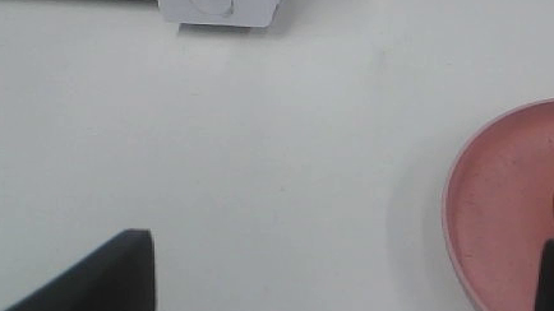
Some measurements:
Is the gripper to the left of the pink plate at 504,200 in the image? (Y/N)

Y

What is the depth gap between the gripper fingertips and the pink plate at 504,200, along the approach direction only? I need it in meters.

Still 0.267m.

